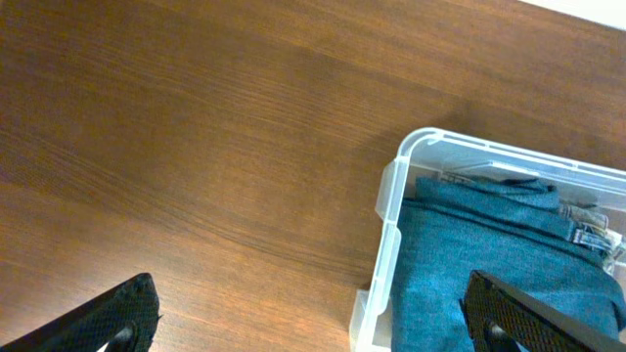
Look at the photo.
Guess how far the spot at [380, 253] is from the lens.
288 mm
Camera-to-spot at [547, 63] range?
420 mm
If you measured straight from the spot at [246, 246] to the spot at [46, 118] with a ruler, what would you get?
313 mm
